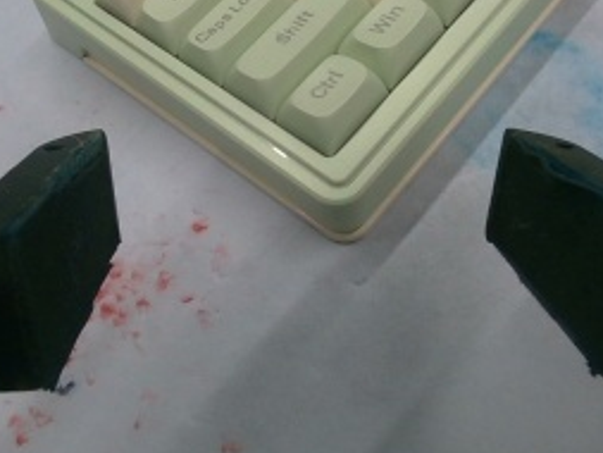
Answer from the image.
In reality, the Ctrl key seen at x=342, y=94 is 2.2 centimeters wide.
The Ctrl key seen at x=342, y=94 is at a depth of 12.0 centimeters.
